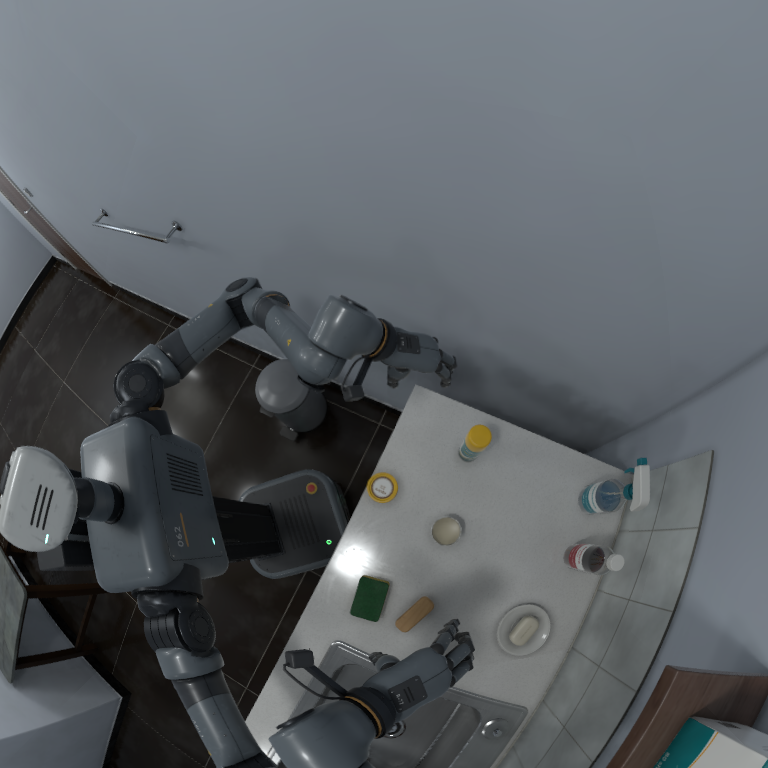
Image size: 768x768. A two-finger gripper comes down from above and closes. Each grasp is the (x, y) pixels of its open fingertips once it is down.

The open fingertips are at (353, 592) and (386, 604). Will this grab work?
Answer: Yes

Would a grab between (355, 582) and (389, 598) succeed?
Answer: Yes

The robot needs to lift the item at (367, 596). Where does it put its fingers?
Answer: [[352, 591], [389, 602]]

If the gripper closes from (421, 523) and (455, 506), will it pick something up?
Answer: No

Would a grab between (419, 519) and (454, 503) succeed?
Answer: No

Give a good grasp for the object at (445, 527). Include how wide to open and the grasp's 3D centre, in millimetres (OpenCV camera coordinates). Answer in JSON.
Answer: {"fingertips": [[439, 548], [452, 513]], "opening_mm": 83, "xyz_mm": [136, 323, 751]}

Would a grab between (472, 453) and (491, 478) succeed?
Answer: No

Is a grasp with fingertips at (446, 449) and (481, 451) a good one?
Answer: No

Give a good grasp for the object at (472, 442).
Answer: [[464, 430], [490, 449]]

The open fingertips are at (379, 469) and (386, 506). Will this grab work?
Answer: Yes

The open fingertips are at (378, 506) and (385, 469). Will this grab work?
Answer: Yes

